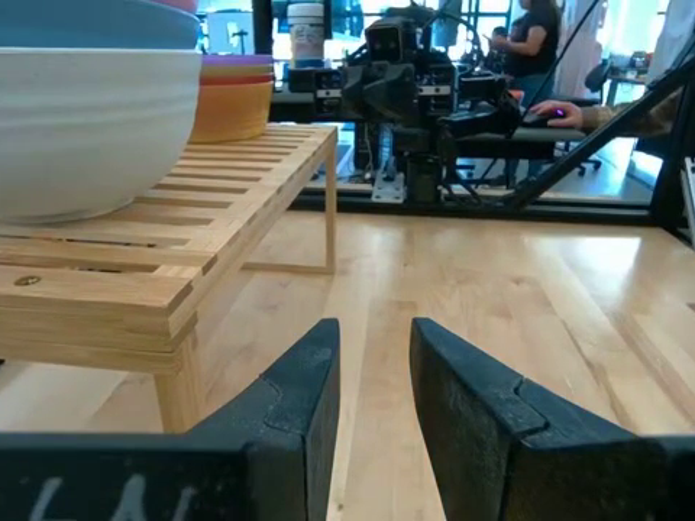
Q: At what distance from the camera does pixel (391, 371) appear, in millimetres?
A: The camera is 383mm from pixel (391, 371).
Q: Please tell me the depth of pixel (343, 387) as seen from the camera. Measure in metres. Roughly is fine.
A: About 0.36m from the camera.
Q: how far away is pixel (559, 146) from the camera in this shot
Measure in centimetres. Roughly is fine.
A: It's 111cm away.
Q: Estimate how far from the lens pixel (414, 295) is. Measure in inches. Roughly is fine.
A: It's 20in away.
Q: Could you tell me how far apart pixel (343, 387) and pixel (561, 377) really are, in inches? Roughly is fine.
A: About 7in.
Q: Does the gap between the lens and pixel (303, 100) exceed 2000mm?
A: No
